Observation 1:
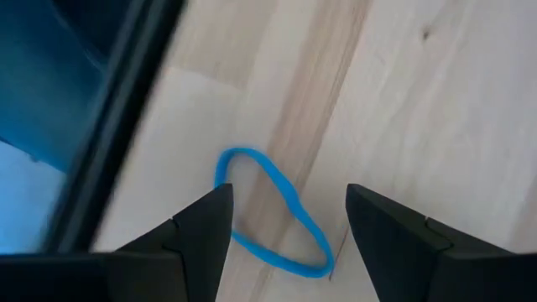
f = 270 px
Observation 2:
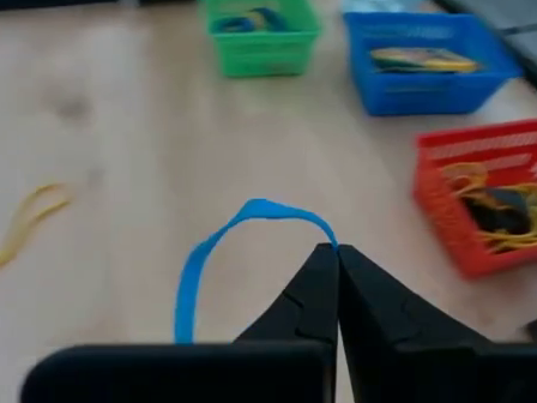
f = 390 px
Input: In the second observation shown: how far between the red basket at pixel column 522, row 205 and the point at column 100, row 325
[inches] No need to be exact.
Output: 12
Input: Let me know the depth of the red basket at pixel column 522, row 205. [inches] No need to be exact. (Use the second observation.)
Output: 10
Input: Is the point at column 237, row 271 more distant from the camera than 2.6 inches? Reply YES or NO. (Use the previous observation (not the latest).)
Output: YES
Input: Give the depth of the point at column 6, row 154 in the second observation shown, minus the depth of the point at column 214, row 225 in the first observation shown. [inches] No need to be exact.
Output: 10
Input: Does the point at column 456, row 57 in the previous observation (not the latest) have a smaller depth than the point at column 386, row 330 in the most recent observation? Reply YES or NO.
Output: NO
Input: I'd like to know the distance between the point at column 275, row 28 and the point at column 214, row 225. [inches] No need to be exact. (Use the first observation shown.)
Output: 4
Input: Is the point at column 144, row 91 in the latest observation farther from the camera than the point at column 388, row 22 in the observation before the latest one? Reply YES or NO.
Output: YES
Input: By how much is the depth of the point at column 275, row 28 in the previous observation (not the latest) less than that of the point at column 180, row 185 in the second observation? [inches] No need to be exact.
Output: 7
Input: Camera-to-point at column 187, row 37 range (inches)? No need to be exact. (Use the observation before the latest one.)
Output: 6
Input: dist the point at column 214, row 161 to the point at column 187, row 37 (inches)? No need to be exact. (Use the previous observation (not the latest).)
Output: 3
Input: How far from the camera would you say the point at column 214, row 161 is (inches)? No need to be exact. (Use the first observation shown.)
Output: 6
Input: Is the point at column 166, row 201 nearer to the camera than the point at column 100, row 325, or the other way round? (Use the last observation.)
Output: point at column 100, row 325
